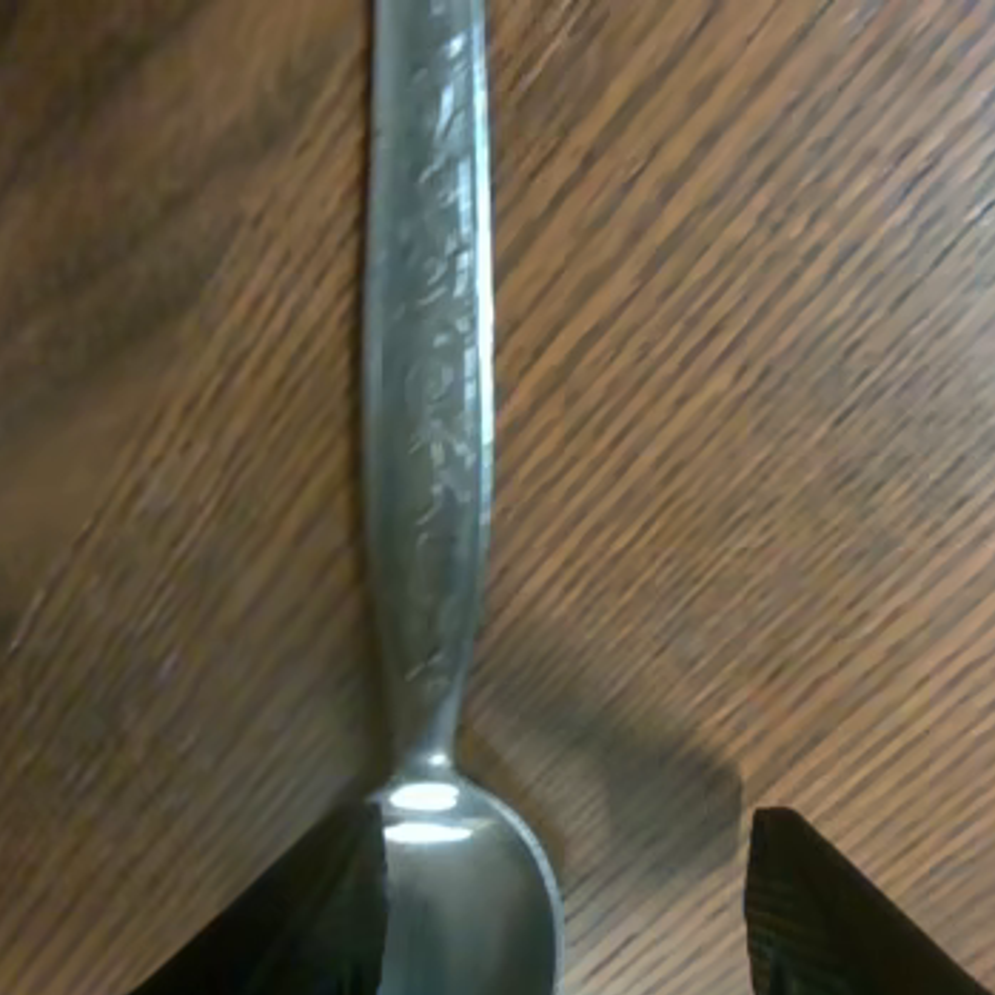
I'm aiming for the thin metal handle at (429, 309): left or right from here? left
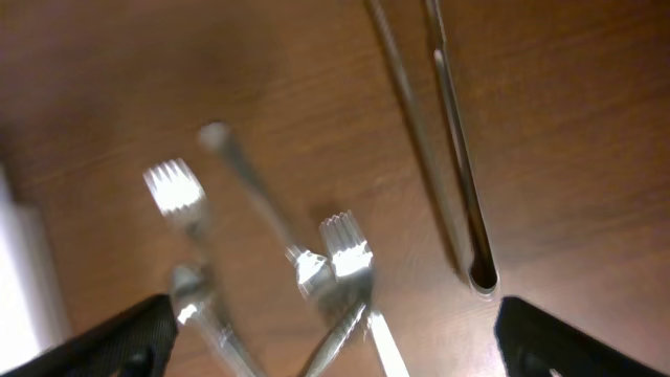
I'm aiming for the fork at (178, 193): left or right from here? left
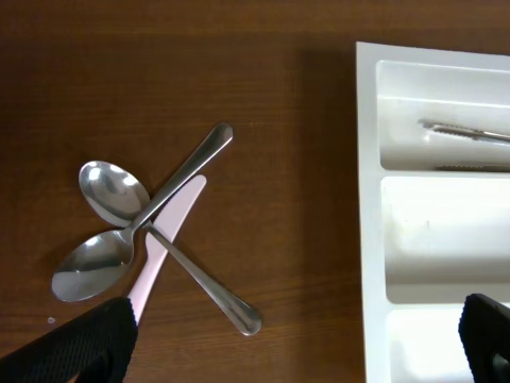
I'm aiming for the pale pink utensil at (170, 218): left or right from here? left
